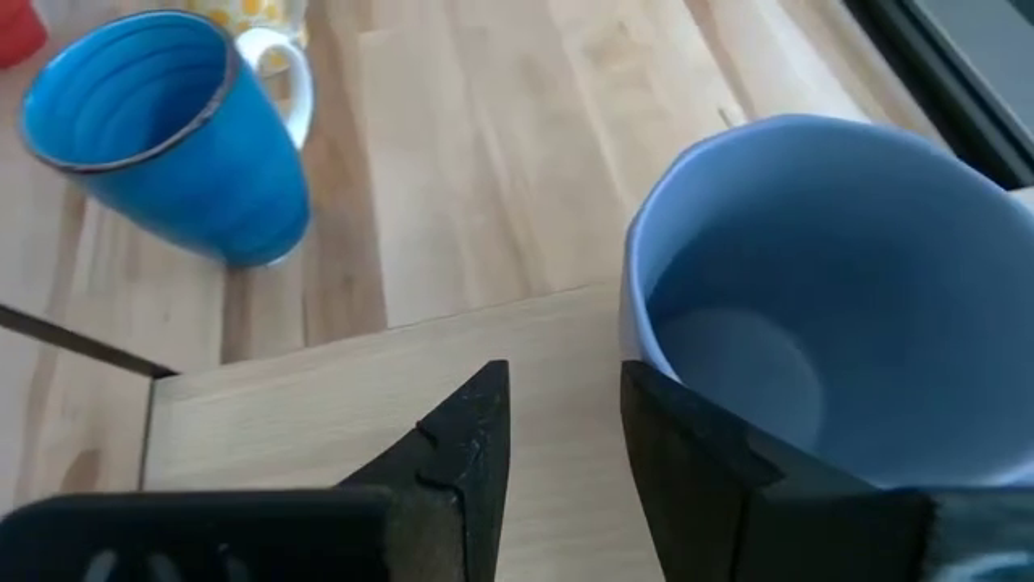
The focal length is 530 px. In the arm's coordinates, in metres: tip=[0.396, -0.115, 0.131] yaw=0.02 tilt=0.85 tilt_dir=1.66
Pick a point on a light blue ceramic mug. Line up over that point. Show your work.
Light blue ceramic mug: at (828, 296)
Going straight down, the gripper lands at: (576, 463)
Error right in the picture ≈ 0.078 m
Error up in the picture ≈ 0.038 m
Picture right, in the arm's axes = (cos(yaw), sin(yaw)) = (cos(0.02), sin(0.02)) = (1.000, 0.020)
Picture up, in the arm's axes = (-sin(yaw), cos(yaw)) = (-0.020, 1.000)
Move = error right × picture right + error up × picture up = 0.078 × (1.000, 0.020) + 0.038 × (-0.020, 1.000) = (0.077, 0.040) m
New position = tip + move = (0.396, -0.115) + (0.077, 0.040) = (0.473, -0.075) m
Length of the move = √(0.077² + 0.040²) = 0.087 m
Lined up to begin with (within 0.02 m)? 0.087 ≥ 0.02, so no
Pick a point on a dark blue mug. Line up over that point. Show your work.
Dark blue mug: at (152, 120)
Going straight down, the gripper lands at: (576, 463)
Error right in the picture ≈ -0.201 m
Error up in the picture ≈ 0.162 m
Picture right, in the arm's axes = (cos(yaw), sin(yaw)) = (cos(0.02), sin(0.02)) = (1.000, 0.020)
Picture up, in the arm's axes = (-sin(yaw), cos(yaw)) = (-0.020, 1.000)
Move = error right × picture right + error up × picture up = -0.201 × (1.000, 0.020) + 0.162 × (-0.020, 1.000) = (-0.204, 0.158) m
New position = tip + move = (0.396, -0.115) + (-0.204, 0.158) = (0.192, 0.043) m
Length of the move = √((-0.204)² + 0.158²) = 0.258 m
Lined up to begin with (within 0.02 m)? 0.258 ≥ 0.02, so no
